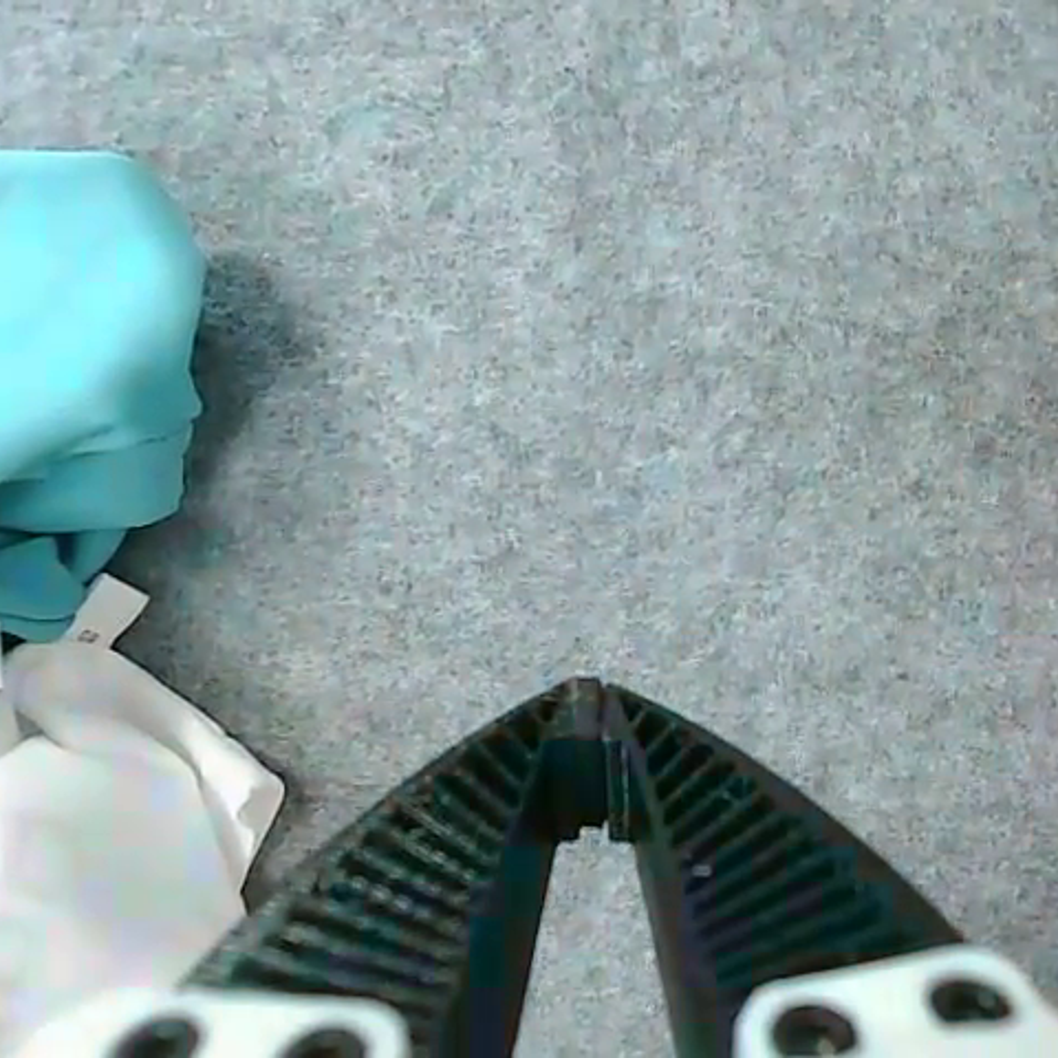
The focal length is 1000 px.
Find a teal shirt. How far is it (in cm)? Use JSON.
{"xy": [65, 355], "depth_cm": 18.7}
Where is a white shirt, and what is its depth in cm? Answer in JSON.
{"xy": [76, 862], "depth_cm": 19.6}
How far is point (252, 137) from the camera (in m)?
0.236
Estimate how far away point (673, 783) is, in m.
0.107
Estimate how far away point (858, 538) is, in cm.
22.9
